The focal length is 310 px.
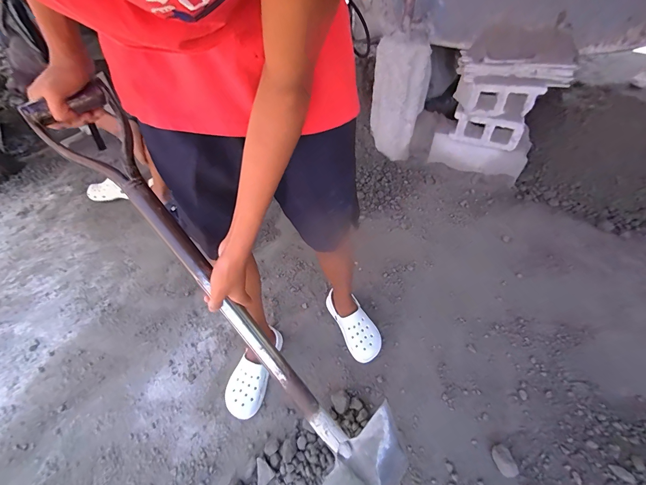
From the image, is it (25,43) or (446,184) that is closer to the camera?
(25,43)

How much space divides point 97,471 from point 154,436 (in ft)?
0.437

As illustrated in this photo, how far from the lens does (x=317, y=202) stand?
521 millimetres

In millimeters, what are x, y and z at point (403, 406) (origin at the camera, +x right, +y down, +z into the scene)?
(216, 442, 829)

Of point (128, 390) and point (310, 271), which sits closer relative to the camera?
point (128, 390)

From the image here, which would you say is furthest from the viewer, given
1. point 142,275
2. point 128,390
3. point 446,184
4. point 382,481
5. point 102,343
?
point 446,184

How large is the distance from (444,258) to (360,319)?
0.439 meters

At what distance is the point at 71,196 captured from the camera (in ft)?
4.825

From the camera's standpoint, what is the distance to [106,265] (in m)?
1.181

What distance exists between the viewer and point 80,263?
1199 millimetres

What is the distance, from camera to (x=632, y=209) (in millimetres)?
1269

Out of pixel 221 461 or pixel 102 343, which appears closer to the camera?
pixel 221 461

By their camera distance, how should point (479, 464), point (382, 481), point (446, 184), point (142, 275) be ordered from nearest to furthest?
point (382, 481) → point (479, 464) → point (142, 275) → point (446, 184)

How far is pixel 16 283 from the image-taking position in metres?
1.132

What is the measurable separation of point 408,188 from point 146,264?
3.782ft

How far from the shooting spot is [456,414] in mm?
815

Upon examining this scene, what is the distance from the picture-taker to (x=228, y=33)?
336 millimetres

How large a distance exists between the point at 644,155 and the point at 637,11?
25.96 inches

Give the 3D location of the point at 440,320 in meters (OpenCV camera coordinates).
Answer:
(0.379, 0.251, 0.992)

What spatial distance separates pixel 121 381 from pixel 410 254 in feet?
3.349

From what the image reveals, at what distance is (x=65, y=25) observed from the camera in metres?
0.409

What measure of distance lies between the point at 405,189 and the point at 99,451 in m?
1.386

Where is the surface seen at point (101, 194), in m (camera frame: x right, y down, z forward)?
(-1.013, -0.218, 1.406)
